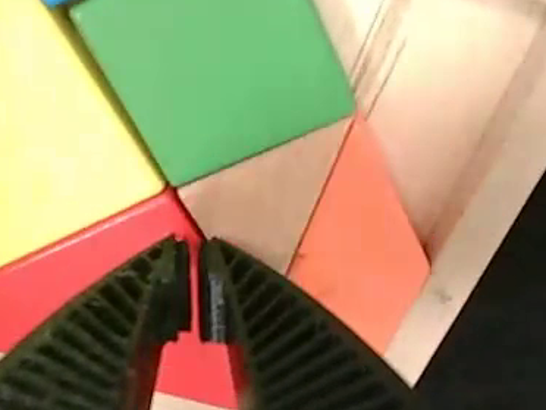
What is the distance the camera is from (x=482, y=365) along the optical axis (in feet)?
0.496

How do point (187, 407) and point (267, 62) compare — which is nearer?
point (267, 62)

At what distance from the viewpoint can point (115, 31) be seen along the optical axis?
0.356ft

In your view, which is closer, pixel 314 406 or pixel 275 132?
pixel 314 406

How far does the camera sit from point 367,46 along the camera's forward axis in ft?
0.375

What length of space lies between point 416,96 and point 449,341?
0.190 feet

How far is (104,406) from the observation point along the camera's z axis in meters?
0.089

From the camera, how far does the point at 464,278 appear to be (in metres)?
0.134

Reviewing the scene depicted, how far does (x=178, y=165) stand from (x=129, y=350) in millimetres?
37

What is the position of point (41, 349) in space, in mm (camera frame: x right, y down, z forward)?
(-34, 21, 98)

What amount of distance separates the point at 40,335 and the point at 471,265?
8.1 centimetres

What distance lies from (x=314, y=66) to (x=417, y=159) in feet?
0.090

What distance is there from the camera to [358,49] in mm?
114

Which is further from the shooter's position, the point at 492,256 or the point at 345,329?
the point at 492,256

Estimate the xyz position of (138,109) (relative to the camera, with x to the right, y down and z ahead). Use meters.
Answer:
(-0.024, -0.017, 0.116)

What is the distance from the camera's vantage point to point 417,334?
0.462 ft

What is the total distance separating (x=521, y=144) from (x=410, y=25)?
2.9 cm

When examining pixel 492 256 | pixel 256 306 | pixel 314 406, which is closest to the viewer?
pixel 314 406

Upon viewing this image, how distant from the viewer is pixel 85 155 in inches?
4.70

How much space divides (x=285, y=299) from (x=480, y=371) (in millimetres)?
63

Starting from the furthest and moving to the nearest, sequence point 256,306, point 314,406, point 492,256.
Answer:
point 492,256, point 256,306, point 314,406

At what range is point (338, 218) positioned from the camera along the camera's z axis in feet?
0.422

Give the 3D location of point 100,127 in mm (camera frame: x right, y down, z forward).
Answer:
(-31, -14, 117)
